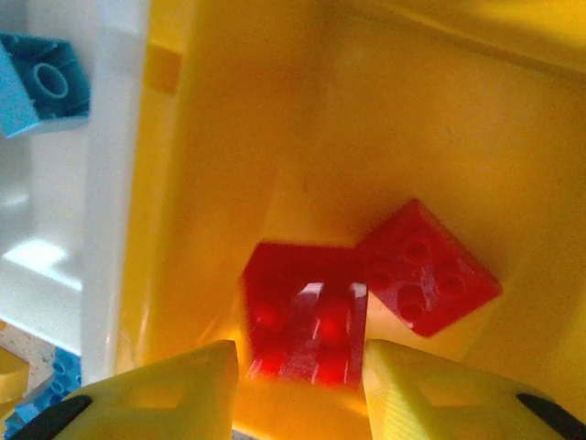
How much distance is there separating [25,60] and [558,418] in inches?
7.20

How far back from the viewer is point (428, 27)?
0.107 metres

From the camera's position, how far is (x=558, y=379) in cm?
9.8

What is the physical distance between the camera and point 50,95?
0.133 metres

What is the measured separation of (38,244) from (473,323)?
0.217 m

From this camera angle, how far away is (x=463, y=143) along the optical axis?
0.400 ft

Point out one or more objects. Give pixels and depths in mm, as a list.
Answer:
- yellow-orange bin (229, 137): 87 mm
- blue brick (41, 82): 134 mm
- red brick (307, 325): 99 mm
- white bin (114, 137): 68 mm

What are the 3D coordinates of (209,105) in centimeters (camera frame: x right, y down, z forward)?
(-1.7, -2.4, 7.3)

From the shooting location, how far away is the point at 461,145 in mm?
122

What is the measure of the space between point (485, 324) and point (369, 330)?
0.047 m

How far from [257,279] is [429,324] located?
0.210 ft

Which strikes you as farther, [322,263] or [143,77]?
[322,263]

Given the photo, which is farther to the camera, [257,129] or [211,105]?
[257,129]

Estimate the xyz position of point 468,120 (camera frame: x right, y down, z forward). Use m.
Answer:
(0.058, -0.034, 0.119)

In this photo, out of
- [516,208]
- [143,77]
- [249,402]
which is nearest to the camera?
[143,77]

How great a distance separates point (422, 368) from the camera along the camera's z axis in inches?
2.83

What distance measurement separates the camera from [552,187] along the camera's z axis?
120mm

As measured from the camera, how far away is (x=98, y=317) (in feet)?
0.284
